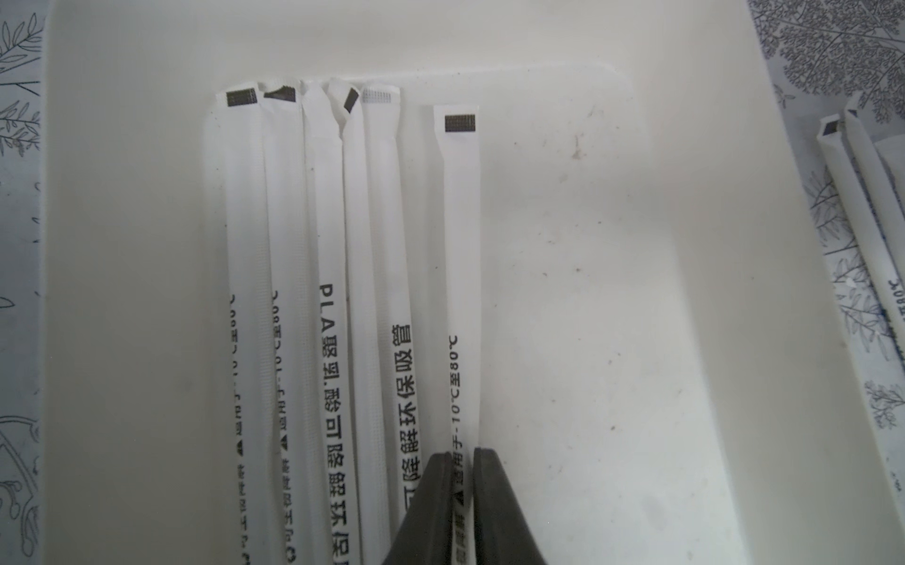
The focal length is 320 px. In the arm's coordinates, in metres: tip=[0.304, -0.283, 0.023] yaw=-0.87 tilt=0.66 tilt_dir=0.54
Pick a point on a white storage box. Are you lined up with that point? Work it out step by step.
White storage box: pixel (677, 424)
Where the gripper would land, going straight down: (457, 464)
Offset right in the picture: about 0.077 m
Offset up in the picture: about 0.007 m
Picture right, in the arm's axes = (cos(yaw), sin(yaw)) = (cos(-0.87), sin(-0.87)) = (0.645, -0.764)
Picture up, in the arm's axes = (-sin(yaw), cos(yaw)) = (0.764, 0.645)
Move = offset right * picture right + offset up * picture up = 0.077 * (0.645, -0.764) + 0.007 * (0.764, 0.645) = (0.055, -0.054) m
Goal = tip + move = (0.304, -0.283) + (0.055, -0.054) = (0.359, -0.337) m
Length of the move = sqrt(0.055^2 + (-0.054)^2) = 0.077 m
Lined up (within 0.02 m)? 0.077 >= 0.02, so no
